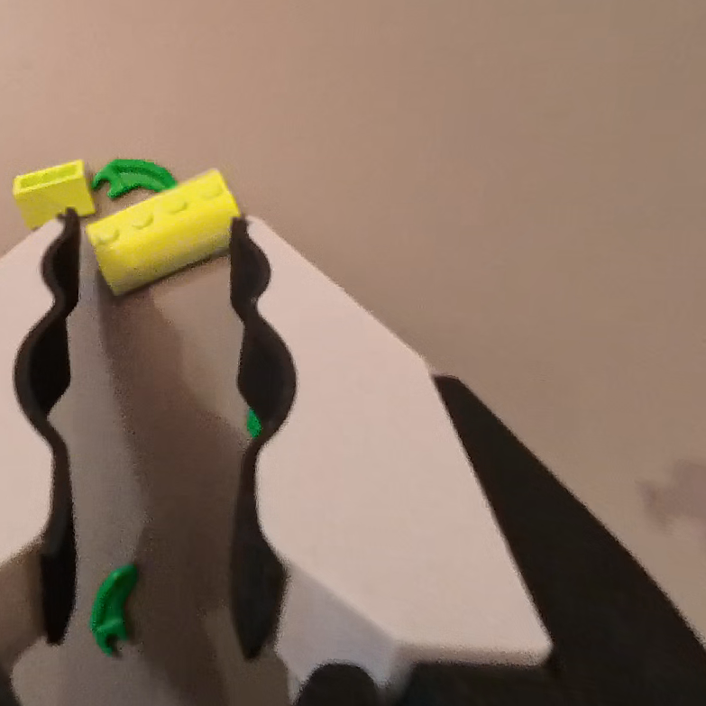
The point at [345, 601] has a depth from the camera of 2.8 inches.
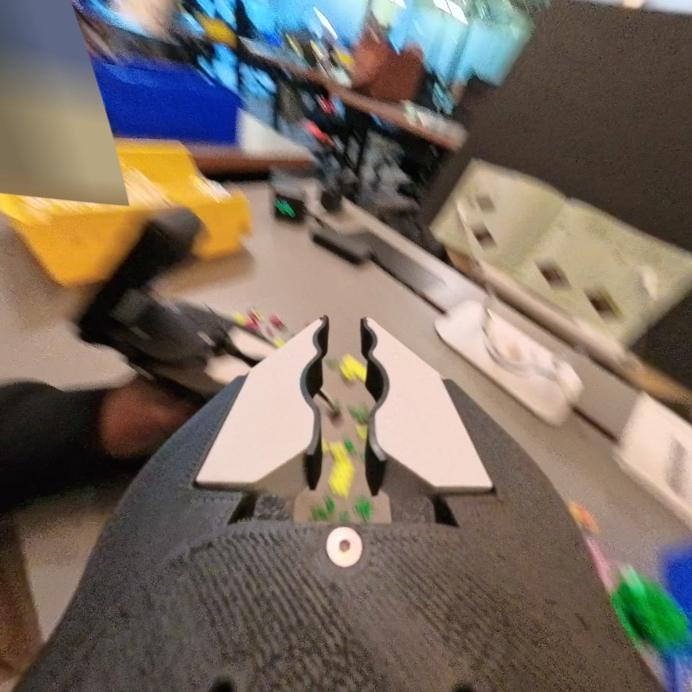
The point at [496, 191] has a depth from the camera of 15.3 inches.
